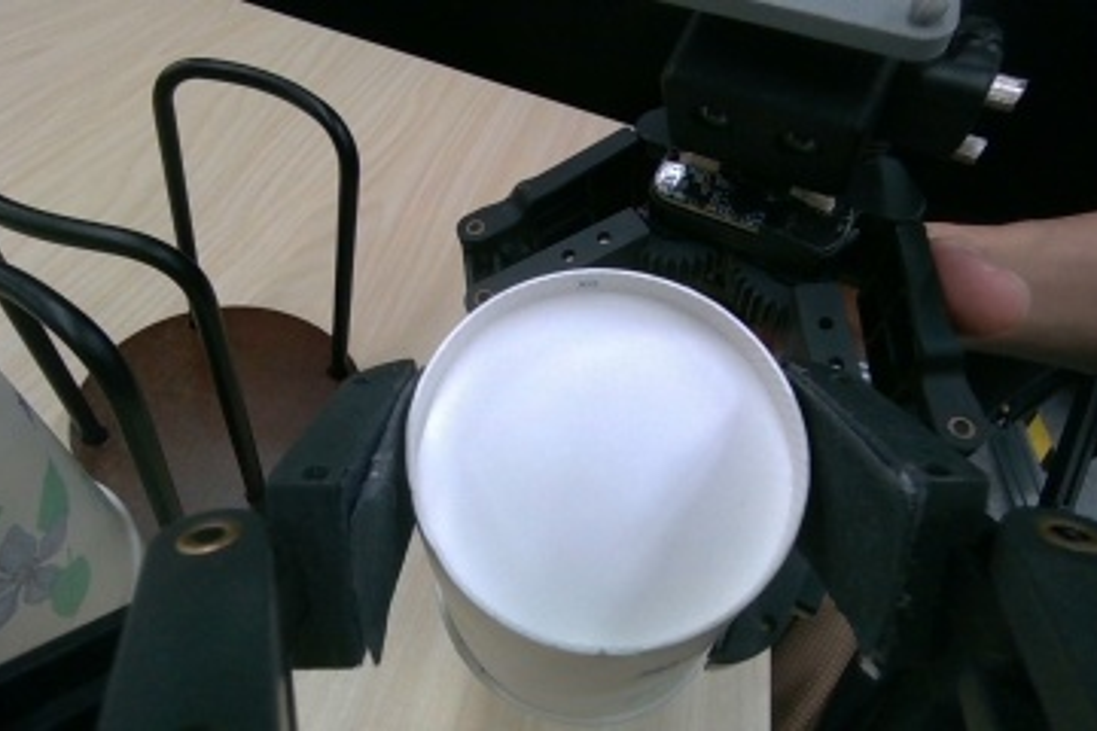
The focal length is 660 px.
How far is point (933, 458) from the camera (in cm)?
7.1
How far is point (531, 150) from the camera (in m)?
0.455
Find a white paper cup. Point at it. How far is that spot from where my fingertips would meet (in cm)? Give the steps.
Where the fingertips would meet: pixel (590, 409), depth ≈ 11.4 cm
White paper cup: pixel (607, 437), depth ≈ 8.4 cm
Forward = object depth - fingertip depth = 8.4 - 11.4 = -3.0 cm
Right of the fingertips ≈ 0.0 cm
Down from the fingertips ≈ 0.2 cm
Total distance = sqrt(forward^2 + right^2 + down^2) = sqrt((-3.0)^2 + 0.0^2 + 0.2^2) = 3.0 cm
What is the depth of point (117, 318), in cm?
29.1
